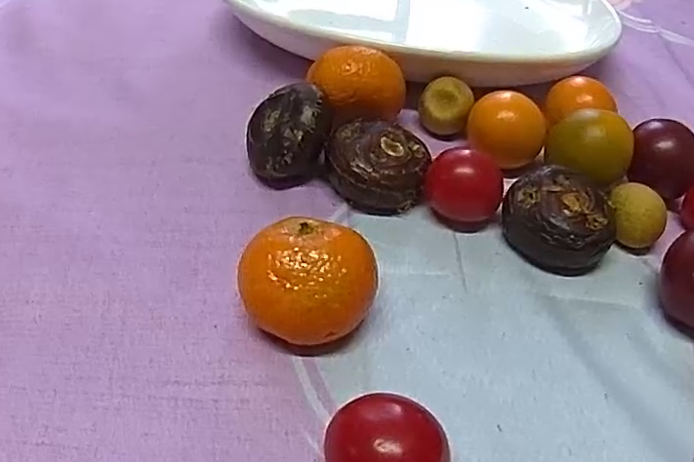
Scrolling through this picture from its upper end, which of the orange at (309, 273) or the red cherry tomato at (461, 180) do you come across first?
the red cherry tomato
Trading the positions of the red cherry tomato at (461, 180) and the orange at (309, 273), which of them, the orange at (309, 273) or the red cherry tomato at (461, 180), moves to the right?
the orange
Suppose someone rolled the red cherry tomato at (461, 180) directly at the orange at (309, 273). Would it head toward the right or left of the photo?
left
